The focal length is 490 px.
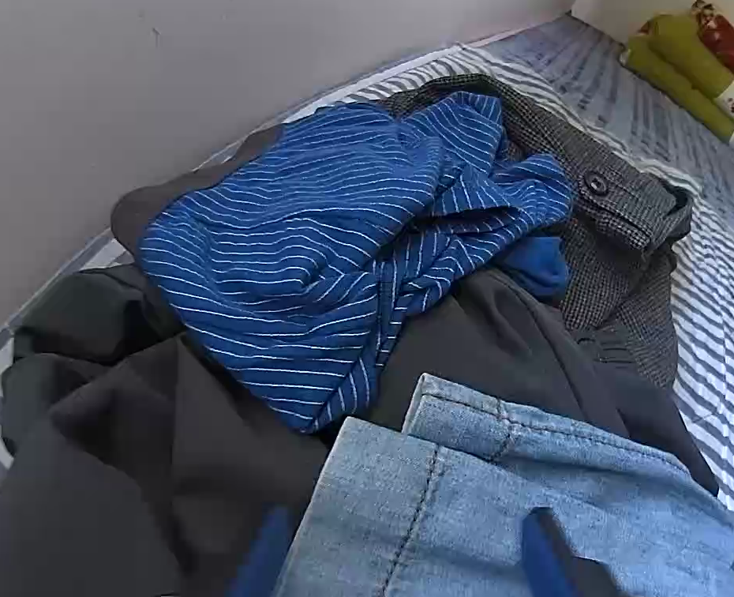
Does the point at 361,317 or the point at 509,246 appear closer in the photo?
the point at 361,317

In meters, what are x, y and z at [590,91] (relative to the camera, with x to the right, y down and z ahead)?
(0.369, -0.371, 0.729)

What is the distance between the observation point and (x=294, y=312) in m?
0.155

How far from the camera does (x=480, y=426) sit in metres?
0.135

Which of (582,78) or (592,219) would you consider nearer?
(592,219)

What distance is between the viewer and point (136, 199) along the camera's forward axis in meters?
0.190

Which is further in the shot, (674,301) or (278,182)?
(674,301)

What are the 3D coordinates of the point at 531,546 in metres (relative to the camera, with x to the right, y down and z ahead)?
(0.036, 0.054, 0.093)

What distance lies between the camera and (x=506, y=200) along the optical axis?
0.201 m

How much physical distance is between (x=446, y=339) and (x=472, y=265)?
0.109 feet

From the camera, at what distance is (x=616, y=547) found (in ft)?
0.409

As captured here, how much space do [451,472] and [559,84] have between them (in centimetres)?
73.1

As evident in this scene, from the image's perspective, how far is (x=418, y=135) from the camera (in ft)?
0.742

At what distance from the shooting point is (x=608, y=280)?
24.8 centimetres

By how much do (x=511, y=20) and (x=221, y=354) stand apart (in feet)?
2.949

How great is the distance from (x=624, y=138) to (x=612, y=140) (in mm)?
61

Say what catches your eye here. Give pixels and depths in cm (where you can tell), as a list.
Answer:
- white wall [46, 43]
- blue pinstriped garment [321, 257]: 16.3 cm

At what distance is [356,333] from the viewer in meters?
0.154
